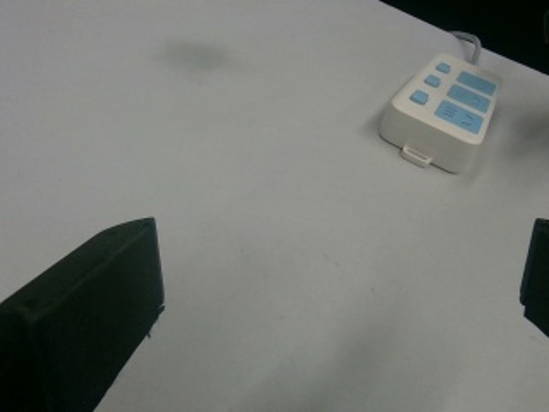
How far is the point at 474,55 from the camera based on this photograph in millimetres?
460

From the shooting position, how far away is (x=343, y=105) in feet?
1.015

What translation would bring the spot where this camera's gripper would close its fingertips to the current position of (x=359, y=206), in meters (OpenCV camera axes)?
(0.031, -0.006, 0.109)

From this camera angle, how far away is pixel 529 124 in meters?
0.352

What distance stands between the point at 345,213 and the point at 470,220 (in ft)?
0.282

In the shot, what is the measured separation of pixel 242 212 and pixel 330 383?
0.316 feet

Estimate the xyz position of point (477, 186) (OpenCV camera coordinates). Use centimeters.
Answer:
(14.8, -1.4, 25.7)

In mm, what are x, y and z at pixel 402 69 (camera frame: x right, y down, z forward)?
(139, -148, 391)

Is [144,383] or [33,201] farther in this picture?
[33,201]

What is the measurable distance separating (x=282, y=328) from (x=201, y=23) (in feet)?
1.093

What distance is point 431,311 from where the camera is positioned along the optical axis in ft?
0.572

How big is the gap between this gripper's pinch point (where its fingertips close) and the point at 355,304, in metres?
0.074

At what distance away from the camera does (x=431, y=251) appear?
20.3cm

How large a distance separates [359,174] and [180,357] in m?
0.157

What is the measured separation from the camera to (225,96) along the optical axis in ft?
0.934

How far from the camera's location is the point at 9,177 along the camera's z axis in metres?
0.194

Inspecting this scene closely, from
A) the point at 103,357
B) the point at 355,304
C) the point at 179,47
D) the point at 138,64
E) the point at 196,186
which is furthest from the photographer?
the point at 179,47

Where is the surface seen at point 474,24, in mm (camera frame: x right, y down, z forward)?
(325, -295, 574)

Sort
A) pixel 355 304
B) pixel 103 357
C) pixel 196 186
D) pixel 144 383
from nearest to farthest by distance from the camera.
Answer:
1. pixel 103 357
2. pixel 144 383
3. pixel 355 304
4. pixel 196 186

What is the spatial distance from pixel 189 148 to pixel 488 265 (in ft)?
0.623

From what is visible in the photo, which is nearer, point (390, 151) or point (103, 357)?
point (103, 357)

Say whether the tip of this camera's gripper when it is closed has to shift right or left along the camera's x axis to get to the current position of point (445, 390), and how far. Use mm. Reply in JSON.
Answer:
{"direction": "right", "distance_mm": 50}

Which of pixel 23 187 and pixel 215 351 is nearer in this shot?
pixel 215 351

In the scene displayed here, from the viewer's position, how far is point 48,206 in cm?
18.5

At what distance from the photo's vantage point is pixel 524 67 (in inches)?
18.96

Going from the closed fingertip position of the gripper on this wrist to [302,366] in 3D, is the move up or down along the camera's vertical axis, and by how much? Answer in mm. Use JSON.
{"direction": "down", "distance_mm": 57}

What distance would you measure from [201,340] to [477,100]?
28.2 cm
